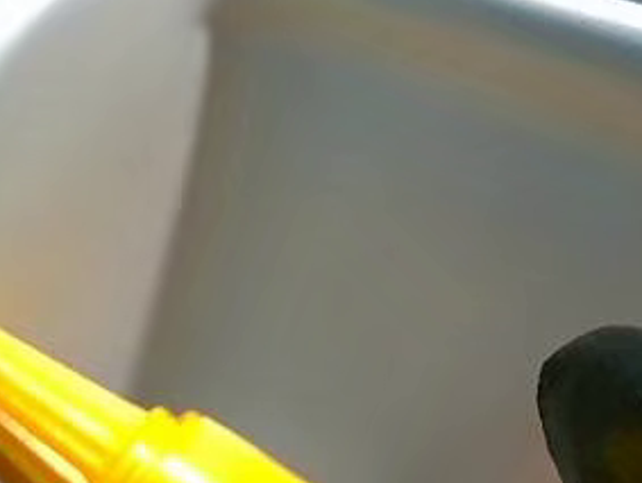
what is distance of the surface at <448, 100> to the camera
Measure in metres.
~0.124 m
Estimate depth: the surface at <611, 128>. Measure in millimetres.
~118 mm
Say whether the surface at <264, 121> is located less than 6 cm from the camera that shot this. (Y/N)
N
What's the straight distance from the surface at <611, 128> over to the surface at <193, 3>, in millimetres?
~56 mm
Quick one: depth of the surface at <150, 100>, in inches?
~5.0 in
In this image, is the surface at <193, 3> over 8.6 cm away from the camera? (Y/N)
Y
